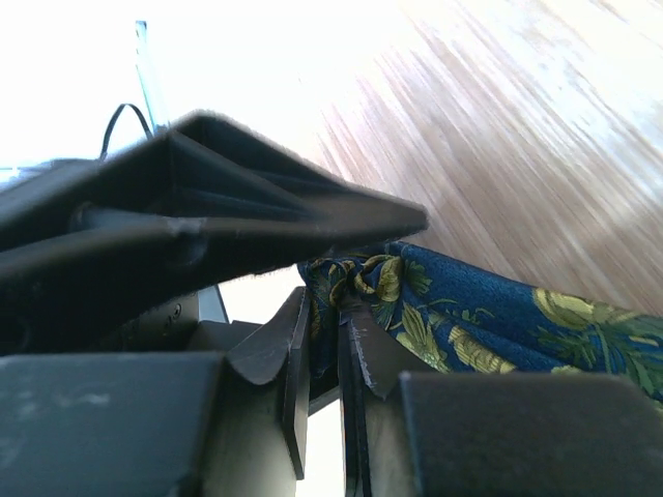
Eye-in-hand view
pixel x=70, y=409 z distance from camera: 3.2 centimeters
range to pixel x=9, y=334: 6.0 centimeters
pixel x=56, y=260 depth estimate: 6.5 centimeters
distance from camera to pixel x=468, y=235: 12.3 centimeters
